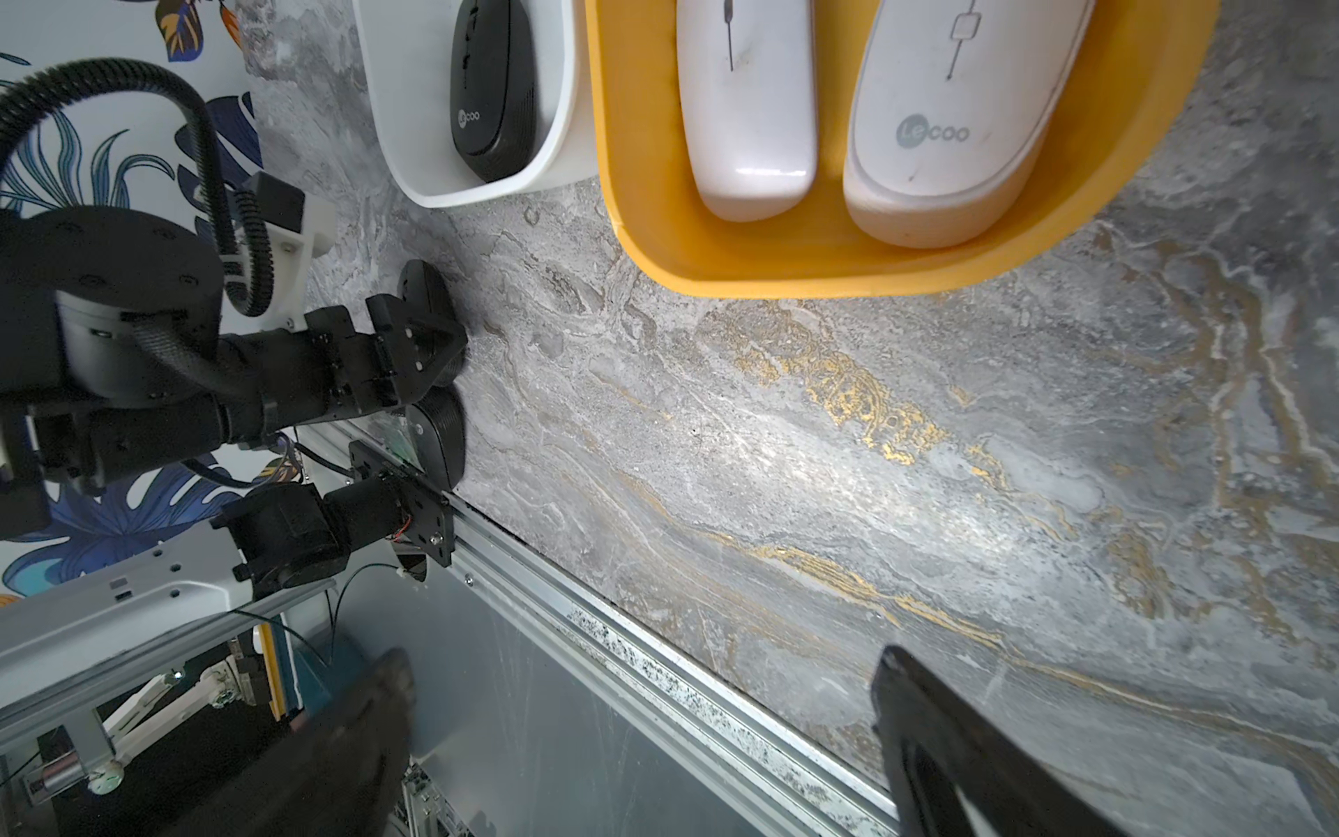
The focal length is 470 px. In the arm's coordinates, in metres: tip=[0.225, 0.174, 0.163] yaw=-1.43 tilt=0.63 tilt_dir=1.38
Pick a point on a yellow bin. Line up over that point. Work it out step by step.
Yellow bin: at (713, 251)
Where the gripper would land: (844, 446)
Gap right in the image ~ -0.054 m
Gap up in the image ~ 0.081 m
Image right, in the arm's axes = (cos(yaw), sin(yaw)) = (cos(-1.43), sin(-1.43)) = (0.140, -0.990)
Image up, in the arm's axes = (-sin(yaw), cos(yaw)) = (0.990, 0.140)
Move = gap right * image right + gap up * image up = -0.054 * (0.140, -0.990) + 0.081 * (0.990, 0.140) = (0.073, 0.065) m
Goal = tip + move = (0.225, 0.174) + (0.073, 0.065) = (0.298, 0.239) m
Length of the move = sqrt(0.073**2 + 0.065**2) = 0.098 m
Already lined up (within 0.02 m)? 0.098 >= 0.02, so no
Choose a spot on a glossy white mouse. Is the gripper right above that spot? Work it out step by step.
Glossy white mouse: at (746, 42)
Where the gripper would land: (844, 446)
Gap right in the image ~ -0.042 m
Gap up in the image ~ 0.150 m
Image right, in the arm's axes = (cos(yaw), sin(yaw)) = (cos(-1.43), sin(-1.43)) = (0.140, -0.990)
Image up, in the arm's axes = (-sin(yaw), cos(yaw)) = (0.990, 0.140)
Move = gap right * image right + gap up * image up = -0.042 * (0.140, -0.990) + 0.150 * (0.990, 0.140) = (0.143, 0.063) m
Goal = tip + move = (0.225, 0.174) + (0.143, 0.063) = (0.368, 0.237) m
Length of the move = sqrt(0.143**2 + 0.063**2) = 0.156 m
Lined up (within 0.02 m)? 0.156 >= 0.02, so no
